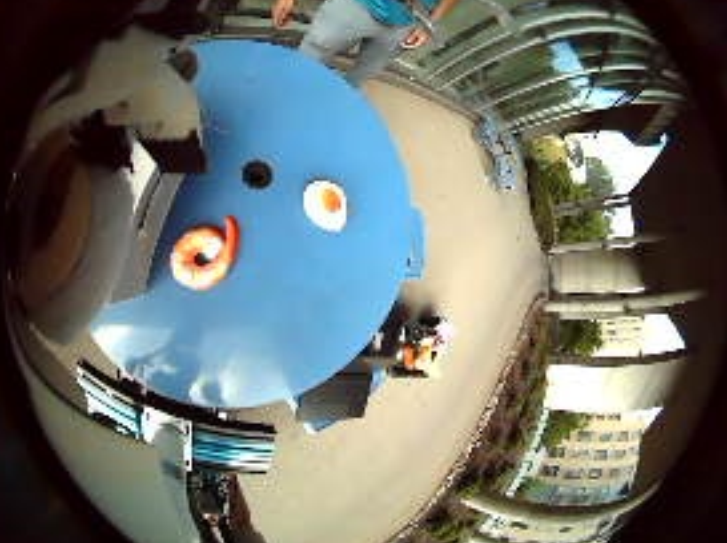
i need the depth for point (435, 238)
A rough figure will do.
2.03 meters from the camera.
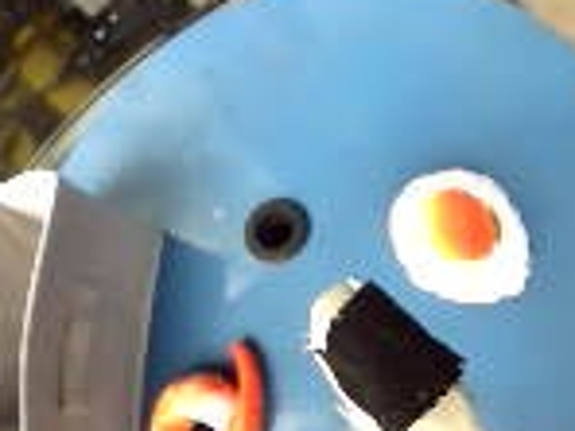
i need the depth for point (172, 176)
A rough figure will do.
0.41 meters from the camera.
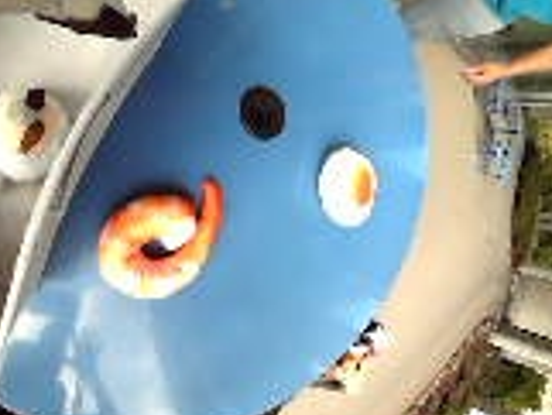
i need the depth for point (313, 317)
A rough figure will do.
0.45 meters from the camera.
